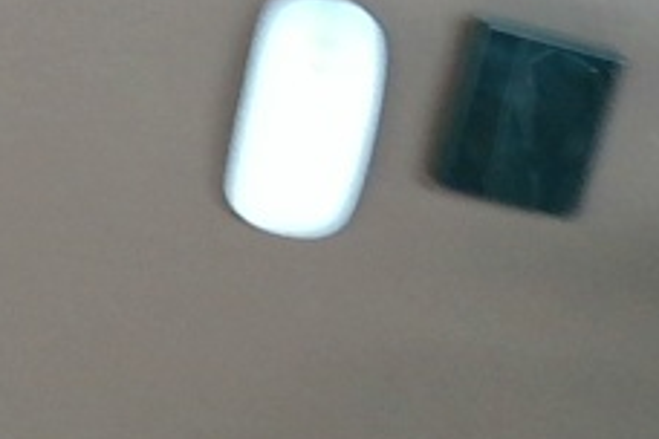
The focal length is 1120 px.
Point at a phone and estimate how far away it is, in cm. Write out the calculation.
Pixel: (527, 119)
Edge pixels: (500, 202), (546, 35)
Span in the image = sqrt((546 - 500)^2 + (202 - 35)^2) = 173 px
Physical span ≈ 8.1 cm
Distance from the camera = focal length * physical span / span in the image = 1120 * 8.1 / 173 = 52.4 cm
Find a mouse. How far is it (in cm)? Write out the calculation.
Pixel: (304, 114)
Edge pixels: (237, 99), (376, 129)
Span in the image = sqrt((376 - 237)^2 + (129 - 99)^2) = 142 px
Physical span ≈ 6.5 cm
Distance from the camera = focal length * physical span / span in the image = 1120 * 6.5 / 142 = 51.3 cm
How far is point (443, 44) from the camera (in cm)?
52.9
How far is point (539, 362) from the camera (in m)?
0.551
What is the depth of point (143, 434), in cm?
54.4
